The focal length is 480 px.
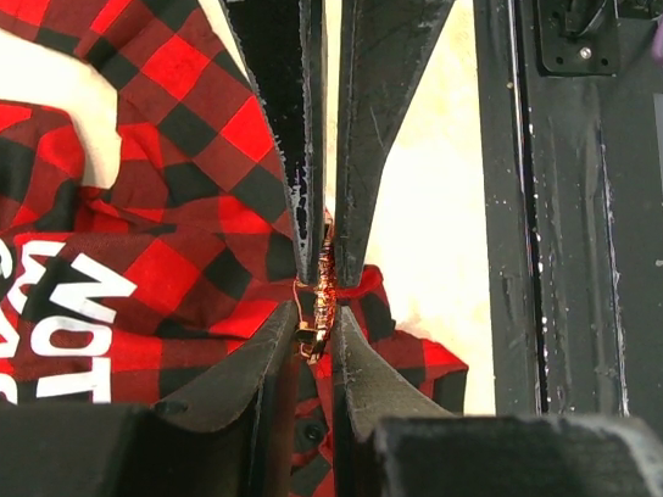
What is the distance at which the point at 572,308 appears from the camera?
0.373m

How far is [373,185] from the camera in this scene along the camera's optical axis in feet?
0.334

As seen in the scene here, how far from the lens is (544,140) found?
38.4cm

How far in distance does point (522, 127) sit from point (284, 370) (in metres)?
0.355

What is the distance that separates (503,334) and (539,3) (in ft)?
0.904

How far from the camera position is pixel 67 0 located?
35.2cm

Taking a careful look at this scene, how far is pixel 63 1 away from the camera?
352mm

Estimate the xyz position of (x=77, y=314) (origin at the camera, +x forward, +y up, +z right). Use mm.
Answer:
(268, -37, -143)

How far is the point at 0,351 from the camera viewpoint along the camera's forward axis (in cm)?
25.5

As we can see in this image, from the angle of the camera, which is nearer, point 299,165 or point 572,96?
point 299,165

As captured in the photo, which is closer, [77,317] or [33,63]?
[77,317]

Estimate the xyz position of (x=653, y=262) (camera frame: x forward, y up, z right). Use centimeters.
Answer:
(37.9, -1.1, 26.3)

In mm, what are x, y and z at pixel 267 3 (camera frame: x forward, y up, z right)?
(76, 40, -10)

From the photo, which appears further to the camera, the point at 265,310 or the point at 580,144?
the point at 580,144

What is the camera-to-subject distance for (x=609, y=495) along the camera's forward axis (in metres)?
0.030

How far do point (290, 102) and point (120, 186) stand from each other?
11.11 inches

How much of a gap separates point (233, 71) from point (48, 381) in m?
0.238

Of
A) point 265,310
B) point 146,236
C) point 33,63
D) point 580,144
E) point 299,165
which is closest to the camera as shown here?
point 299,165

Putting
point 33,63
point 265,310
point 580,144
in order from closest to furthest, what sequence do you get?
point 265,310 < point 33,63 < point 580,144

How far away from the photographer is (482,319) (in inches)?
14.47

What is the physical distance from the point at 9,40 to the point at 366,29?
384 mm

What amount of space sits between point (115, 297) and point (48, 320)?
1.49 inches

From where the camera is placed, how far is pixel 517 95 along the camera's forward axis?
39.6cm
